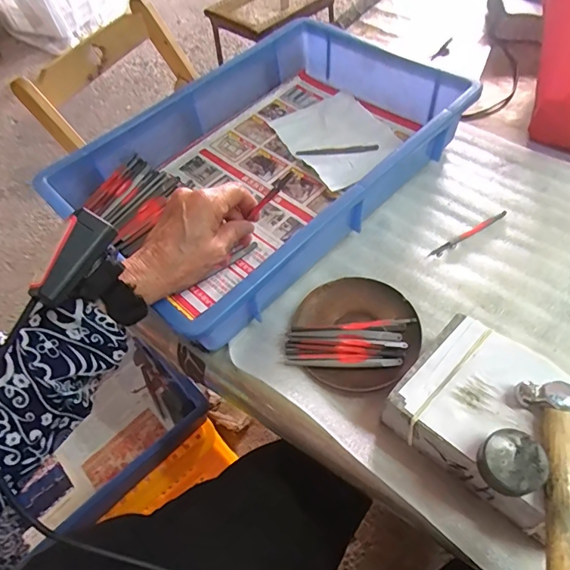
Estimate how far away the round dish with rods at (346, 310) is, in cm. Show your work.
Opposite edges: (292, 328), (421, 328)
Physical span: about 12.0 cm
Apparent span = 421 - 292 = 129 px
Focal length: about 440 px
Depth = focal length * physical span / apparent span = 440 * 12.0 / 129 = 40.9 cm
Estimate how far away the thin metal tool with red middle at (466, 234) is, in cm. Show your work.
Opposite edges: (428, 257), (506, 211)
Physical span: about 9.7 cm
Apparent span = sqrt((506 - 428)^2 + (257 - 211)^2) = 91 px
Depth = focal length * physical span / apparent span = 440 * 9.7 / 91 = 46.9 cm
